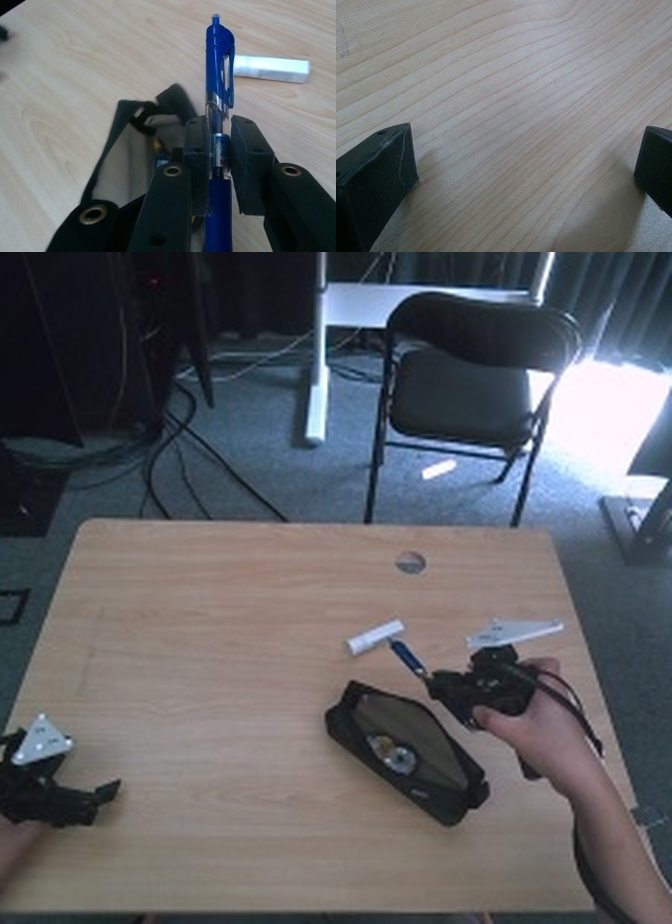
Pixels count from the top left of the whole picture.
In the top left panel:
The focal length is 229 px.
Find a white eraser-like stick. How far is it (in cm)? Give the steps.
Location: (272, 68)
Edge pixels: (270, 78), (272, 57)
Size in pixels = sqrt((272 - 270)**2 + (78 - 57)**2) = 21 px
Physical size ~ 2.4 cm
Depth = focal length * physical size / size in pixels = 229 * 2.4 / 21 = 26.2 cm
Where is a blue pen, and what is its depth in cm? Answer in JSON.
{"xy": [218, 105], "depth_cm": 10.8}
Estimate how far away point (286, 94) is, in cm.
26.0
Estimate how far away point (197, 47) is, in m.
0.316
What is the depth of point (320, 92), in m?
0.255
